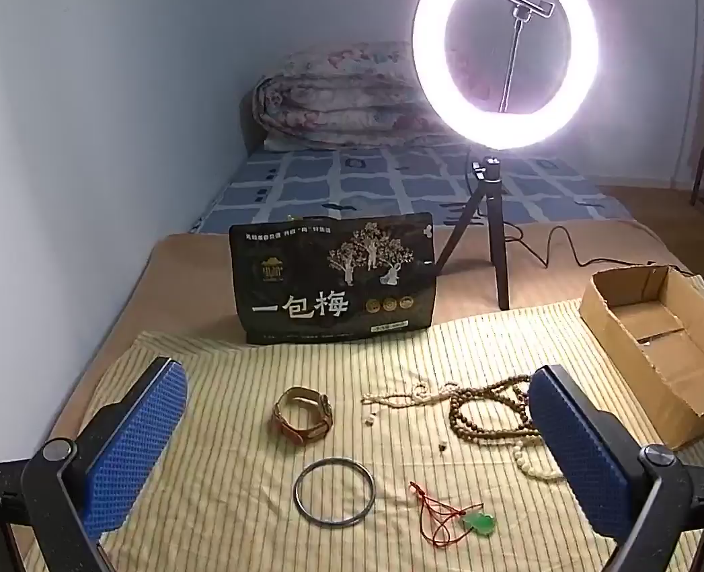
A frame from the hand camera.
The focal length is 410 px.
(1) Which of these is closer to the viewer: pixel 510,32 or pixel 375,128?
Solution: pixel 510,32
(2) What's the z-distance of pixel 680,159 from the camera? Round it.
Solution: around 169 cm
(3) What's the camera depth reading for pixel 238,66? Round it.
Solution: around 112 cm
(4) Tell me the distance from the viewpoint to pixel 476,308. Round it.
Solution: around 55 cm
